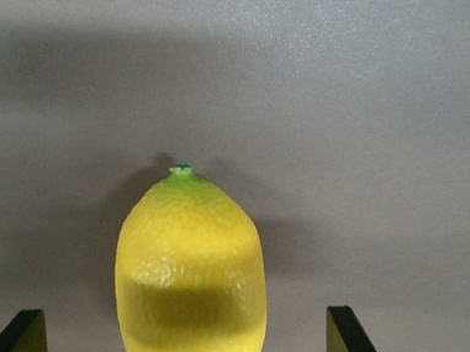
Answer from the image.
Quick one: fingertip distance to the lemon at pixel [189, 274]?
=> 1.3 cm
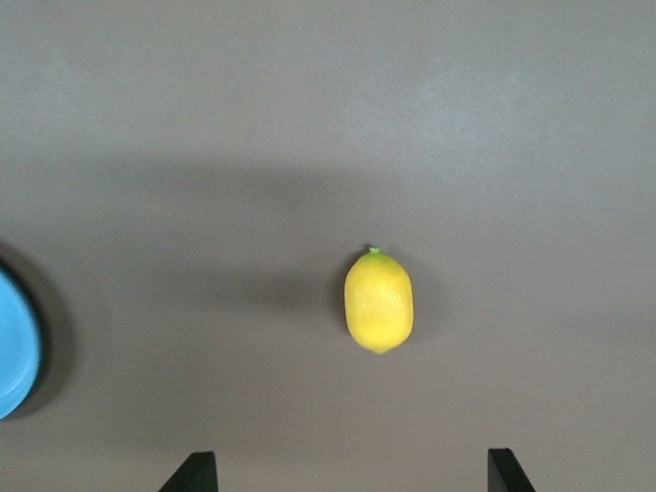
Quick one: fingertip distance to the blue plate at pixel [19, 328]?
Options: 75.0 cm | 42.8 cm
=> 42.8 cm
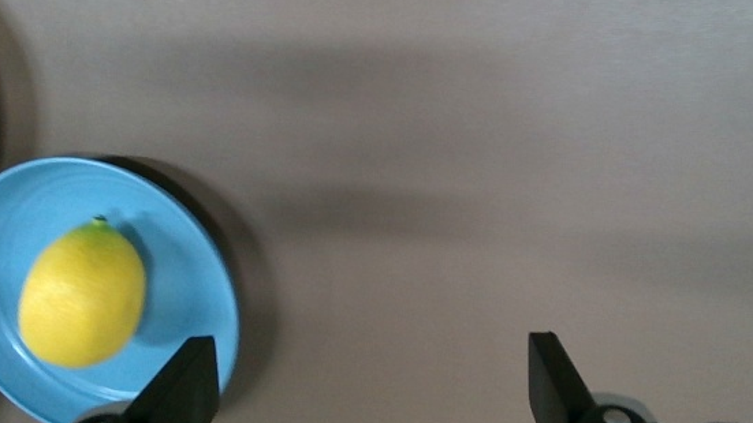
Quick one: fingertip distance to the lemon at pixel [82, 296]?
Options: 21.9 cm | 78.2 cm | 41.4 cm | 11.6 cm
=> 21.9 cm
